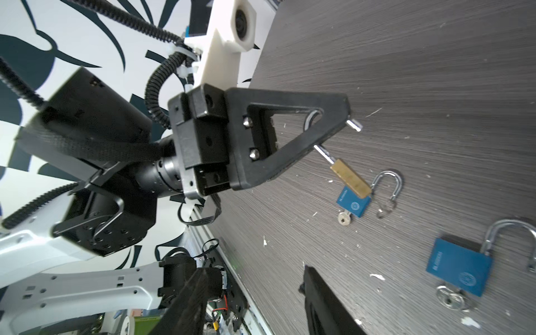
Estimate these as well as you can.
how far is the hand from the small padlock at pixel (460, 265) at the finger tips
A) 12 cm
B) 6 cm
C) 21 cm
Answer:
C) 21 cm
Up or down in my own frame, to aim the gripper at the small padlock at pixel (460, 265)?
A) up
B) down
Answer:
B) down
